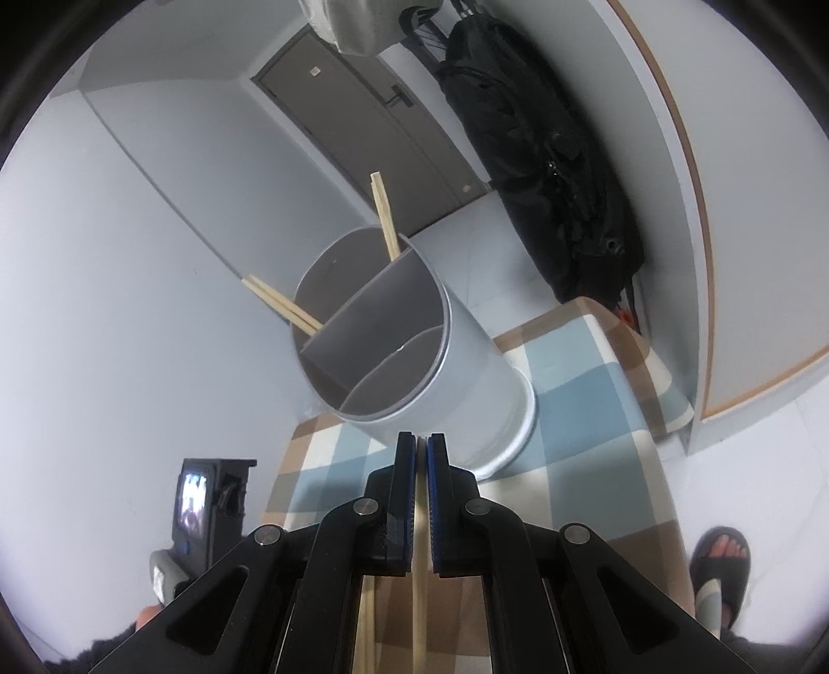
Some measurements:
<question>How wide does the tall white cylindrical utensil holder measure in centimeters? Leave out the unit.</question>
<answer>9.7</answer>
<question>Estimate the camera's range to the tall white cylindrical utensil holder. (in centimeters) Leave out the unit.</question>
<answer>18.6</answer>
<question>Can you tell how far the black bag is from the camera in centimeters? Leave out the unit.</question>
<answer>32.5</answer>
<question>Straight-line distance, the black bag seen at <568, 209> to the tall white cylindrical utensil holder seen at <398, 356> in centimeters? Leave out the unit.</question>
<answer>29.7</answer>
